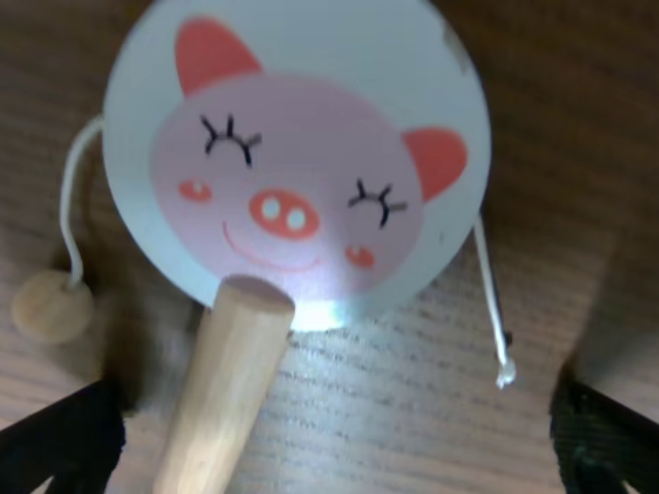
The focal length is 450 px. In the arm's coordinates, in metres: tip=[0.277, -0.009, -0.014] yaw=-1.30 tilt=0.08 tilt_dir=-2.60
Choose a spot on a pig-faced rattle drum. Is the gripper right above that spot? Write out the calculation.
Pig-faced rattle drum: pixel (293, 125)
Going straight down, the gripper lands at: (327, 398)
Gap right in the image ≈ -0.004 m
Gap up in the image ≈ 0.062 m
Image right, in the arm's axes = (cos(yaw), sin(yaw)) = (cos(-1.30), sin(-1.30)) = (0.267, -0.964)
Image up, in the arm's axes = (-sin(yaw), cos(yaw)) = (0.964, 0.267)
Move = gap right · image right + gap up · image up = -0.004 · (0.267, -0.964) + 0.062 · (0.964, 0.267) = (0.059, 0.020) m
New position = tip + move = (0.277, -0.009) + (0.059, 0.020) = (0.336, 0.011) m
Distance to move = √(0.059² + 0.020²) = 0.062 m
Lined up (within 0.02 m)? 0.062 ≥ 0.02, so no
